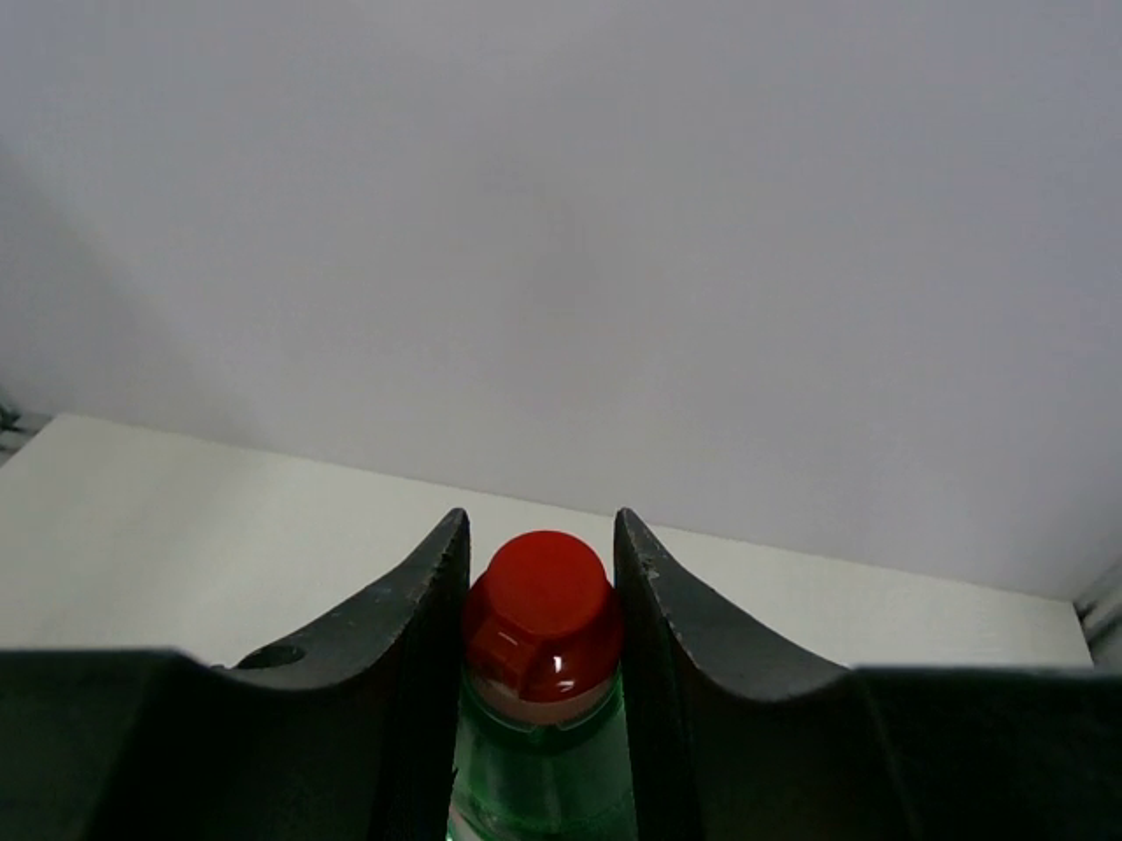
**Before I pick it up, is the red cap seen at (544, 621) wider than 1.5 centimetres? (Y/N)**
Y

**Give me the depth of the green bottle seen at (544, 766).**
12.3 centimetres

**What's the distance from my viewpoint to the red cap seen at (544, 621)?**
10.8 centimetres

